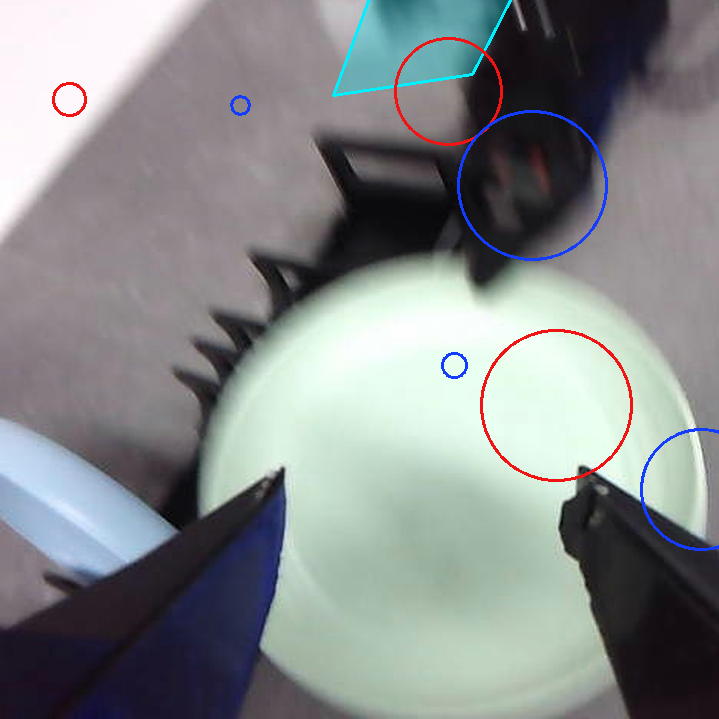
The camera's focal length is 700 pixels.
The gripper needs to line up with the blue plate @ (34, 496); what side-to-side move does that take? 161mm to the left
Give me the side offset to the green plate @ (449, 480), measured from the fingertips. 9mm to the right
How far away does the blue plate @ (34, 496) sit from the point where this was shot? 286mm
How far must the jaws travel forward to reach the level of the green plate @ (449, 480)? 170mm
